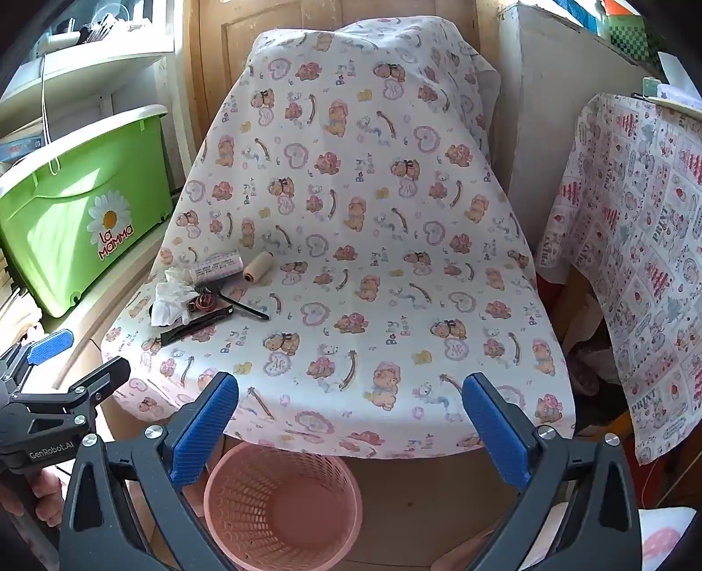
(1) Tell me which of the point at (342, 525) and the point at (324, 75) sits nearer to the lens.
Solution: the point at (324, 75)
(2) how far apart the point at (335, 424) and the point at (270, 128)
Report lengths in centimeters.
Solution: approx. 35.5 centimetres
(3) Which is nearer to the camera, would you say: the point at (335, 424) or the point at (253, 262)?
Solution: the point at (335, 424)
